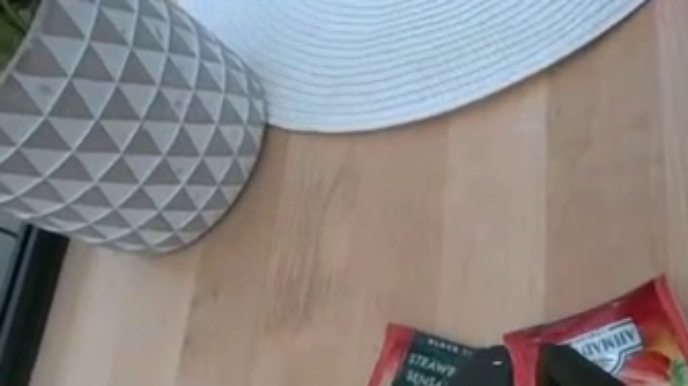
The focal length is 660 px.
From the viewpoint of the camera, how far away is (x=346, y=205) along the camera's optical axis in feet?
1.059

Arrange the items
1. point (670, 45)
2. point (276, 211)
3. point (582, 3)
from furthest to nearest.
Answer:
1. point (276, 211)
2. point (582, 3)
3. point (670, 45)

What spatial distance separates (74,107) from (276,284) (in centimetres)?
11.4

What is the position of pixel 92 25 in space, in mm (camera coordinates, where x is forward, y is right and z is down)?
(292, -99, -66)

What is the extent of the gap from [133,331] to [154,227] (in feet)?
0.207

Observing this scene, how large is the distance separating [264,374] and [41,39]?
16.3 centimetres

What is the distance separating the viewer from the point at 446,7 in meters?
0.338

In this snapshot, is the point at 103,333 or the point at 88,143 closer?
the point at 88,143

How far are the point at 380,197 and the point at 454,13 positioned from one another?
10.1 centimetres

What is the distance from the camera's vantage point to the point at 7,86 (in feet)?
0.899

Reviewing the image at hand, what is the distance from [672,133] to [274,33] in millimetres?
240

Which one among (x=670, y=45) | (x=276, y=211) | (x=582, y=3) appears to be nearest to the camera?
(x=670, y=45)

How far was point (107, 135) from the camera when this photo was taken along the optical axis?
0.996 ft

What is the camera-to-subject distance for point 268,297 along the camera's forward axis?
1.072 feet

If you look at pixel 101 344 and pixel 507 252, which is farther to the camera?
pixel 101 344

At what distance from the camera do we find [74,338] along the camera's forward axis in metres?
0.395

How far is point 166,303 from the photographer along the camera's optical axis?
36.4 centimetres

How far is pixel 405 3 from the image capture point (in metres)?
0.355

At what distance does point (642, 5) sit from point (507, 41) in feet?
0.202

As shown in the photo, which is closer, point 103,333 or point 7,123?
point 7,123

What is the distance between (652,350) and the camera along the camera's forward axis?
0.211 meters

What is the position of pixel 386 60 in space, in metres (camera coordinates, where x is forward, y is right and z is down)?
(0.345, 0.023, -0.067)

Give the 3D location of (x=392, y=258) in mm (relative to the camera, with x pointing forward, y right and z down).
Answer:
(295, 23, 29)
